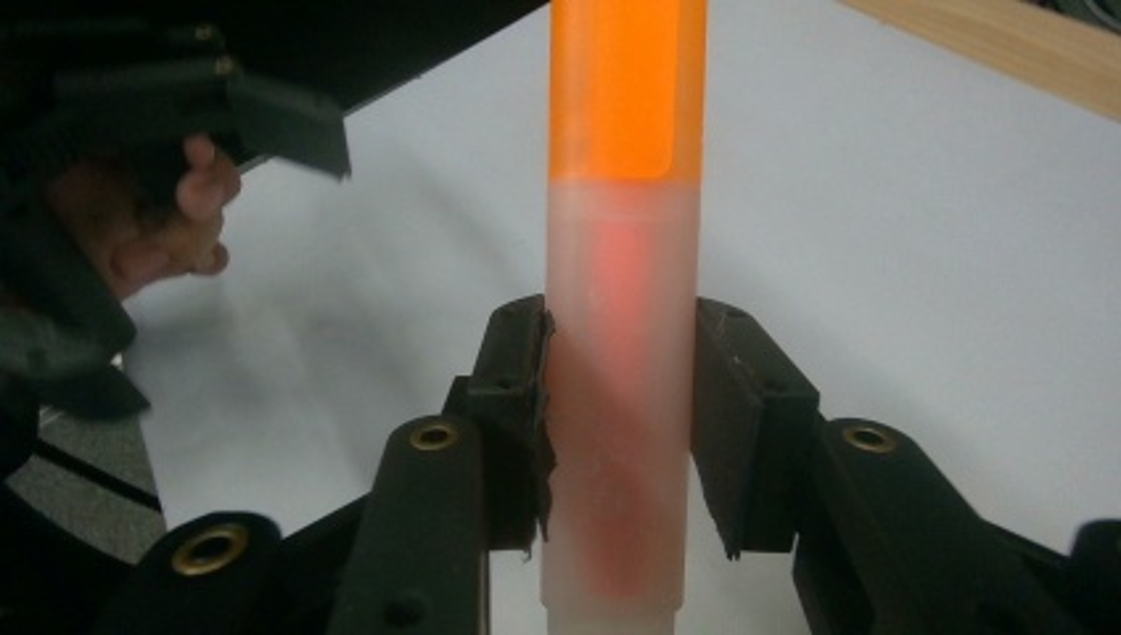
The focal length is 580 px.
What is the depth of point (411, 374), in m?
0.290
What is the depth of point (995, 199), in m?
0.284
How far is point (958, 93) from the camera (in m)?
0.324
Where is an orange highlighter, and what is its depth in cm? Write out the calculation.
Pixel: (627, 43)
Edge pixels: (553, 315), (693, 319)
Apparent size = sqrt((693 - 553)^2 + (319 - 315)^2) = 140 px
True size ≈ 2.0 cm
Depth = focal length * true size / apparent size = 580 * 2.0 / 140 = 8.3 cm
